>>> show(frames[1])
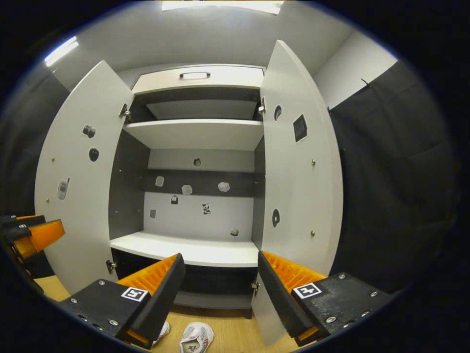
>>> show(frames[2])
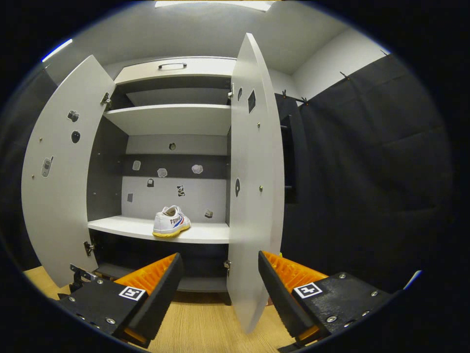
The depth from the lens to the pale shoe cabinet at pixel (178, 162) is 67 cm.
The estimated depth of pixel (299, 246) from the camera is 88 cm.
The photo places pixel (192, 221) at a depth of 64 cm.
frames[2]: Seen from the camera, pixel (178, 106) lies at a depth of 44 cm.
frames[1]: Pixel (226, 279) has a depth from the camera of 57 cm.
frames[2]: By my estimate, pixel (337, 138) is 83 cm from the camera.
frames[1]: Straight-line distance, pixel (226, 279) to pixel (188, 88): 91 cm.
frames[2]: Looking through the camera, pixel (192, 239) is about 39 cm away.
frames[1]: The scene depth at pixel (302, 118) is 21 cm.
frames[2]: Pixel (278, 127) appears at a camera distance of 17 cm.
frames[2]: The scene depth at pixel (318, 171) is 96 cm.
